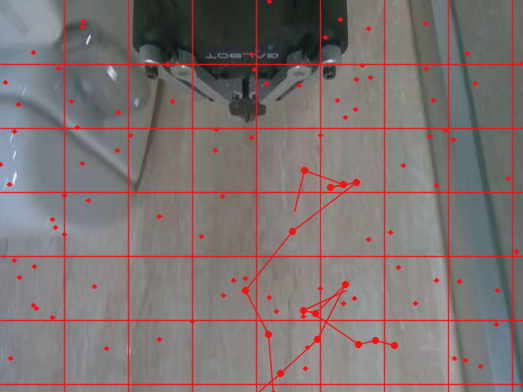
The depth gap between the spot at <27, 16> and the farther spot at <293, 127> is 208 millimeters.
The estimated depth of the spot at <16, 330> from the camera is 345 millimeters.
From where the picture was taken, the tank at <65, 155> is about 224 millimeters away.
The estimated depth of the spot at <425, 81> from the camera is 345 millimeters.
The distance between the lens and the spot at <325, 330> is 304 millimeters.
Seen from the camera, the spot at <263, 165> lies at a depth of 347 millimeters.
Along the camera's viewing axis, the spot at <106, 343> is 328 millimeters out.
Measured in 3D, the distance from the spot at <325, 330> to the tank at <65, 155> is 292 millimeters.
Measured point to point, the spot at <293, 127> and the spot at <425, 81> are 177 millimeters apart.
